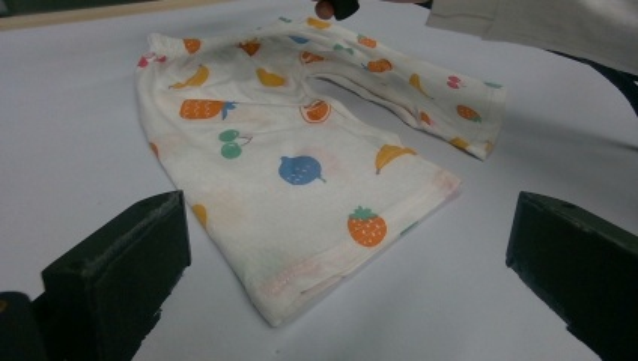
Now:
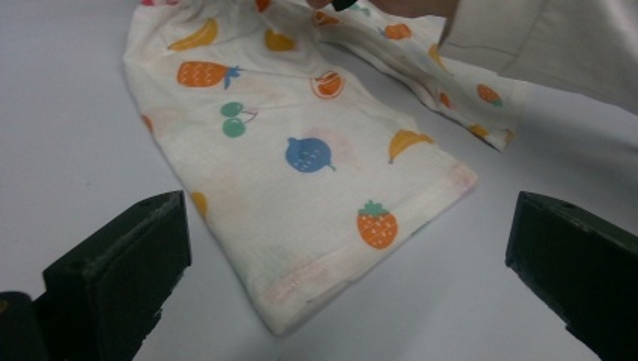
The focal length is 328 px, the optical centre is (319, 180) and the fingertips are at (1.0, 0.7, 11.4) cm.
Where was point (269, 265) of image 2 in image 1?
[265, 263]
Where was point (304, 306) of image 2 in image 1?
[298, 296]
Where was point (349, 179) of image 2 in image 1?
[339, 189]
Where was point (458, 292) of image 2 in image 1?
[450, 285]
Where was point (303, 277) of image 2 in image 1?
[297, 272]
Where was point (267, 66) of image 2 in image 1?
[260, 99]
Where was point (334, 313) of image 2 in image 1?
[329, 306]
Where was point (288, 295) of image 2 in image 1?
[282, 288]
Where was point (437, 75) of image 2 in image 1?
[417, 99]
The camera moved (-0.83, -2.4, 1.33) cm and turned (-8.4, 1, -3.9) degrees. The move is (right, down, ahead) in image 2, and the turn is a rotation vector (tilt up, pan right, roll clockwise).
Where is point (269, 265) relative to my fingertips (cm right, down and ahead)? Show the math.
In image 1: (265, 263)
Lens distortion: small
Without the rotation = (265, 263) rotated by (8.4, -1, 3.9) degrees = (257, 210)
Disparity in y = 210 - 265 = -55 px
Pixels from centre = 210 - 180 = 30 px
Depth = (focal length · move down - pixels from centre · move ahead) / disparity = (328 · (-2.4) - 30 · 1.33) / (-55) = (-787.2 - 39.9) / (-55) = -827.1 / (-55) = 15.0 cm
Right of the camera = (x - centre x) · depth / focal length = (269 - 319) · 15.0 / 328 = -2.3 cm
Down from the camera = (y - centre y) · depth / focal length = (265 - 180) · 15.0 / 328 = 3.9 cm
Offset = (right, down, depth) - fingertips = (-2.3, 3.9, 15.0) - (1.0, 0.7, 11.4) = (-3.3, 3.2, 3.6) cm
Would closing now pinch that exact spot? no
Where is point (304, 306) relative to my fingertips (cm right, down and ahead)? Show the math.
In image 1: (298, 296)
Lens distortion: small
Without the rotation = (298, 296) rotated by (8.4, -1, 3.9) degrees = (287, 243)
Disparity in y = 243 - 306 = -63 px
Pixels from centre = 243 - 180 = 63 px
Depth = (focal length · move down - pixels from centre · move ahead) / disparity = (328 · (-2.4) - 63 · 1.33) / (-63) = (-787.2 - 83.79) / (-63) = -870.99 / (-63) = 13.8 cm
Right of the camera = (x - centre x) · depth / focal length = (304 - 319) · 13.8 / 328 = -0.6 cm
Down from the camera = (y - centre y) · depth / focal length = (306 - 180) · 13.8 / 328 = 5.3 cm
Offset = (right, down, depth) - fingertips = (-0.6, 5.3, 13.8) - (1.0, 0.7, 11.4) = (-1.6, 4.6, 2.4) cm
Would closing now pinch that exact spot? no
